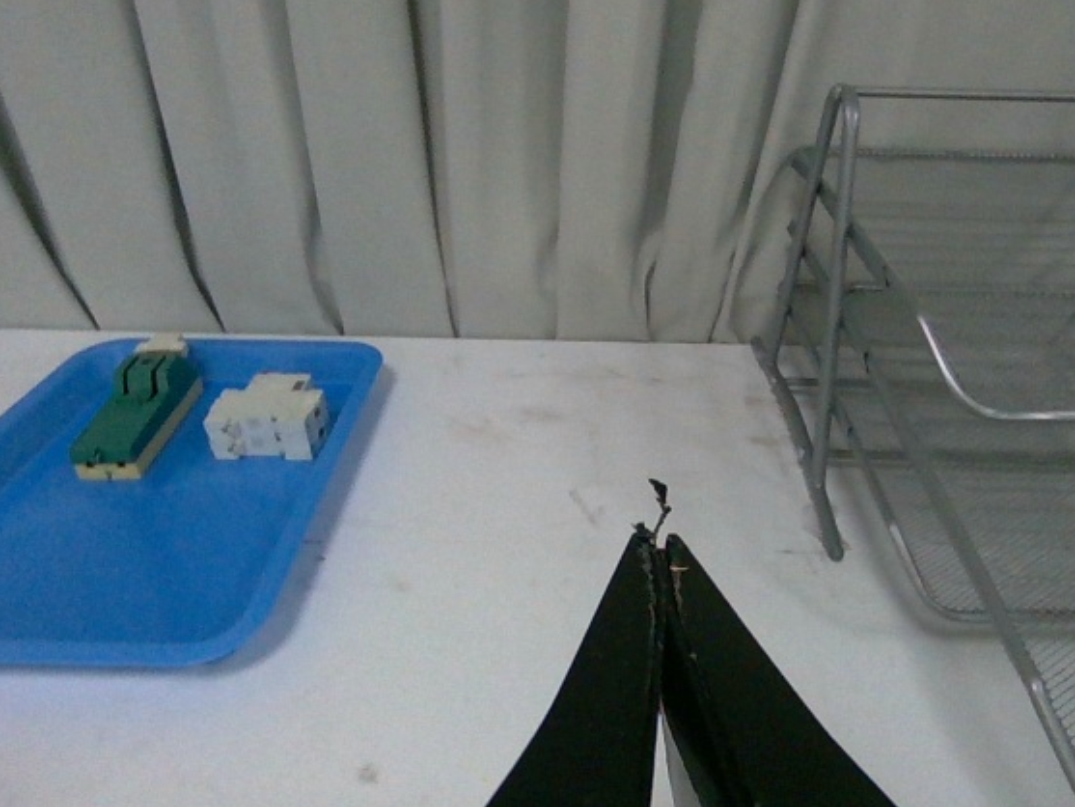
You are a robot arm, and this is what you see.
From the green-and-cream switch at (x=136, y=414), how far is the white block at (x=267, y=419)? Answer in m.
0.112 m.

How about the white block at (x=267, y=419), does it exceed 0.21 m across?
No.

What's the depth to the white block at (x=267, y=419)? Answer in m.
0.582 m.

